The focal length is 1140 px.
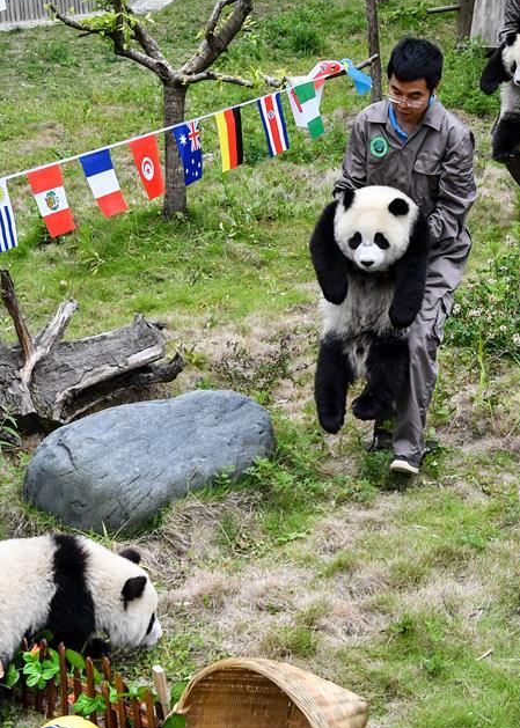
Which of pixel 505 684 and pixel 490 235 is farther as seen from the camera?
pixel 490 235

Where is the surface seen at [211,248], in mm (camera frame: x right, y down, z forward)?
(-359, -854, 8416)

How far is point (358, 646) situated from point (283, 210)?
5271mm

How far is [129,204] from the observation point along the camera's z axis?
909 centimetres

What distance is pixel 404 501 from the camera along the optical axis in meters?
5.21

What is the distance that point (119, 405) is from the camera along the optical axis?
5680mm

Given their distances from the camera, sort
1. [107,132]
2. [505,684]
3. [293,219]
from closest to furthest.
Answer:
[505,684] < [293,219] < [107,132]

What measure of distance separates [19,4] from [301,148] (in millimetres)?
6884

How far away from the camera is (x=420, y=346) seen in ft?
16.7

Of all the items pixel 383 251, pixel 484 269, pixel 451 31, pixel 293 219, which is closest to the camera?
pixel 383 251

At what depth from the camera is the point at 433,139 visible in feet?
16.9

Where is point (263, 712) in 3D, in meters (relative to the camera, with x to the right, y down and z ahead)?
(0.01, 1.14, 3.70)

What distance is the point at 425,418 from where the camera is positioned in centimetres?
533

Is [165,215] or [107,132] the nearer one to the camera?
[165,215]

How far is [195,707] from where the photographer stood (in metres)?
3.50

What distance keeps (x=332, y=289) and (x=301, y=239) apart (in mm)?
3578

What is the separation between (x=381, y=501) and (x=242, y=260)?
342 centimetres

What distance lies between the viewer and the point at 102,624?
4.05 metres

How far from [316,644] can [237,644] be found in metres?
0.30

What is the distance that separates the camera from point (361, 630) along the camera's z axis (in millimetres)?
4334

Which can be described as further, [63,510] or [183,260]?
[183,260]

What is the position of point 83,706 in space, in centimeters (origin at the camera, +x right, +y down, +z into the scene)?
(-57, 111, 367)

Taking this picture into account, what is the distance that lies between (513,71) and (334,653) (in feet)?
17.0
